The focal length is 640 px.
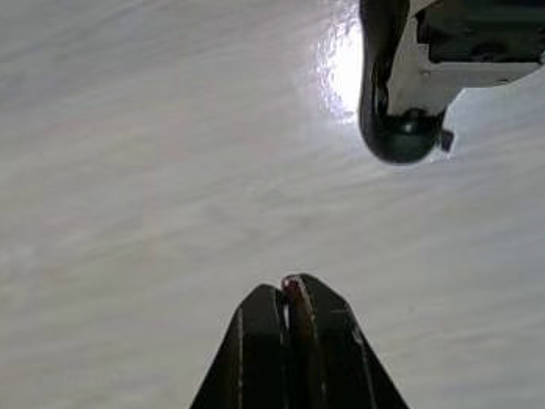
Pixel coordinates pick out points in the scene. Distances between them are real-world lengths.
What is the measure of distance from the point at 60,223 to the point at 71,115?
10.4cm

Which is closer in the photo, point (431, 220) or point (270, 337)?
point (270, 337)

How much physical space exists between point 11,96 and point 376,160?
303 mm

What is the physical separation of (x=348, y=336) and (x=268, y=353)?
0.035 ft

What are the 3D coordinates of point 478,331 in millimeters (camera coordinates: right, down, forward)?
(184, 114, 571)

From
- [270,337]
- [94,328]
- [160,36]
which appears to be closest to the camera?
[270,337]

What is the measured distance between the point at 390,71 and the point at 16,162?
1.065ft

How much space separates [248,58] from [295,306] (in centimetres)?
42.4

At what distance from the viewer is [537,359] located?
0.577m

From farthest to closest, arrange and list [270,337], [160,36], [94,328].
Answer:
1. [94,328]
2. [160,36]
3. [270,337]

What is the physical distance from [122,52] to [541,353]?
446mm

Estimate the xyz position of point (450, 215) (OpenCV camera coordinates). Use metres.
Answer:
(0.146, 0.009, 0.530)

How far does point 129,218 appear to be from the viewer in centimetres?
55.7

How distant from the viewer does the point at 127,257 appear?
0.574m

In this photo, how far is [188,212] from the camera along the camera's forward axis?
550 mm

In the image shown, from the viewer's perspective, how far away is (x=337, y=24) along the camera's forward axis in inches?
18.97

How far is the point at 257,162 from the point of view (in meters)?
0.527

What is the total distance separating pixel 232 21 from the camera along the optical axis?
0.482 m

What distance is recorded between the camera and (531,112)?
49.0 centimetres

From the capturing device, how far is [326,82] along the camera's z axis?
497 mm

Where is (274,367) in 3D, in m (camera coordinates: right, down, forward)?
(0.000, 0.021, 0.079)

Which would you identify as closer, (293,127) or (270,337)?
(270,337)
